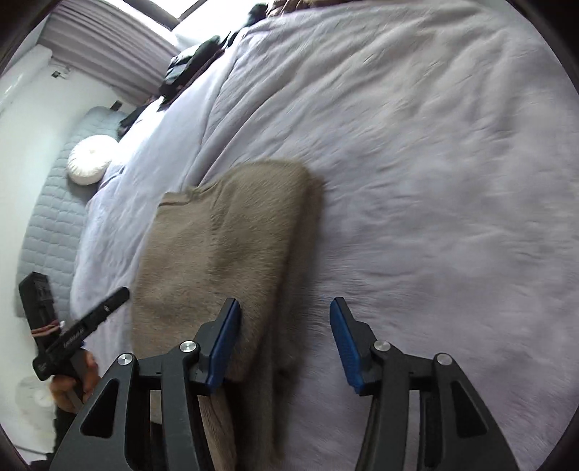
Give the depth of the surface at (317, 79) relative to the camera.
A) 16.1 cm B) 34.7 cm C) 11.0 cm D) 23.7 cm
D) 23.7 cm
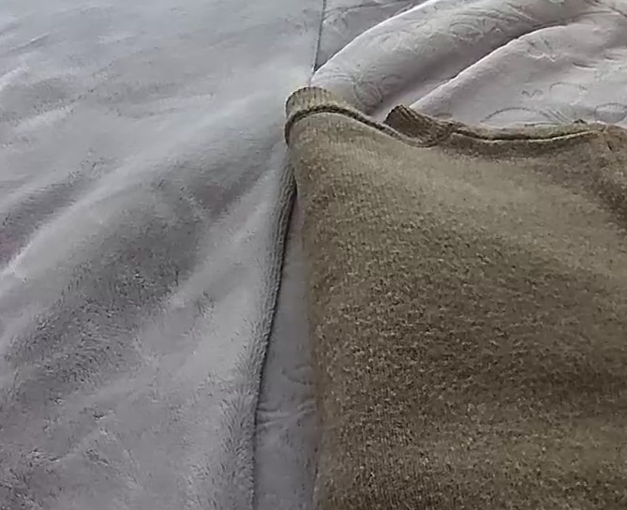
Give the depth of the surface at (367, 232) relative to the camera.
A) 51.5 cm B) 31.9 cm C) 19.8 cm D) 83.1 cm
C) 19.8 cm
